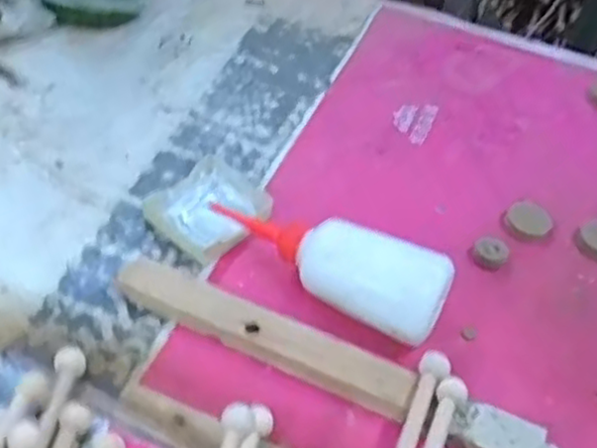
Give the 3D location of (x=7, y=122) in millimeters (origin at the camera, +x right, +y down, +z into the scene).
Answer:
(-245, -86, 606)

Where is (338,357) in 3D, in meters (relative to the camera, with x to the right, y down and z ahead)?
(0.026, 0.086, 0.473)

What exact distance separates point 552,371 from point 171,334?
0.261 m

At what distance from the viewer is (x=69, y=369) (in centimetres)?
44.7

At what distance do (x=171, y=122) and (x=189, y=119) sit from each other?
1.6cm

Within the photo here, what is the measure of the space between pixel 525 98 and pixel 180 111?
32.4cm

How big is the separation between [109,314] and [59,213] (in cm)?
10.2

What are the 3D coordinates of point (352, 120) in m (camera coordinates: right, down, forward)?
(0.049, -0.093, 0.654)

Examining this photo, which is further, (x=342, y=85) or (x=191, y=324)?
(x=342, y=85)

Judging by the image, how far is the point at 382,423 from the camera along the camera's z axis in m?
0.456

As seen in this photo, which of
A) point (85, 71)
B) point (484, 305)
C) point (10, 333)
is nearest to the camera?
point (10, 333)

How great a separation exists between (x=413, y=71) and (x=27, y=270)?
41.0cm

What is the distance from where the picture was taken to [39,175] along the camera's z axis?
56.8 centimetres

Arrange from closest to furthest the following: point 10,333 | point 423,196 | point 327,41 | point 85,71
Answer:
point 10,333, point 423,196, point 85,71, point 327,41

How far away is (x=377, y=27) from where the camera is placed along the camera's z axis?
2.445ft

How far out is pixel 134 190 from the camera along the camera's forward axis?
1.855 ft

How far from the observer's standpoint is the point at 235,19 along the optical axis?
0.739 meters

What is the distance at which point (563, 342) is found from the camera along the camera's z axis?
1.706ft

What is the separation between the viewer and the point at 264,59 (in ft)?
2.315

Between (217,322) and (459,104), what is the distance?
346 mm

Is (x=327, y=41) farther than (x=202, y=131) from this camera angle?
Yes

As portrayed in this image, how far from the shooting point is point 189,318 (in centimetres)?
49.1

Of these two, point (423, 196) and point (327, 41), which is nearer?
point (423, 196)
